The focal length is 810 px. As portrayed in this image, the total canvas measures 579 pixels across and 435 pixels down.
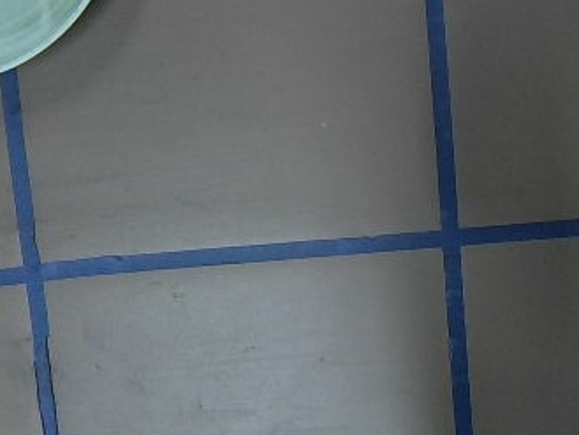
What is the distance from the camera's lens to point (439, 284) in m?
0.460

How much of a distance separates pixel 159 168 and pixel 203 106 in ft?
0.142

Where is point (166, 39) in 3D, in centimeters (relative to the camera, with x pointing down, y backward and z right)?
(-10.0, -46.5, -6.9)

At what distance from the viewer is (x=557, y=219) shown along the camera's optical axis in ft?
1.477

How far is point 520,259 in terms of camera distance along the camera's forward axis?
1.489 ft

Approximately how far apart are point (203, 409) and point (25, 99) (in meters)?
0.204

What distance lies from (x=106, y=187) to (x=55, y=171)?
30mm

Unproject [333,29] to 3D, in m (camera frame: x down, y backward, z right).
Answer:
(-0.105, -0.455, 0.025)

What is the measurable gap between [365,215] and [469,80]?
0.095 m

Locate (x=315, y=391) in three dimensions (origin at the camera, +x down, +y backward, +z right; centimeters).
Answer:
(10.1, -47.1, 1.5)

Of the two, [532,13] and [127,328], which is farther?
[127,328]

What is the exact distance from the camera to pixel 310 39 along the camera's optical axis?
1.499 feet

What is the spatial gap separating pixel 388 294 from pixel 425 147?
87 mm

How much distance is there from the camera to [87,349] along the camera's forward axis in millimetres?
483

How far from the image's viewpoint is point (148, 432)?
0.483m

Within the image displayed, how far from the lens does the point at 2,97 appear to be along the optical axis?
0.477 m

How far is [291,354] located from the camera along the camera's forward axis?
47.1 centimetres

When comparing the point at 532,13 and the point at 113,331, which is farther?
the point at 113,331

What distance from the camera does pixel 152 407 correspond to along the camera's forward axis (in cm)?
48.1

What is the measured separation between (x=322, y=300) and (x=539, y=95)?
168 millimetres
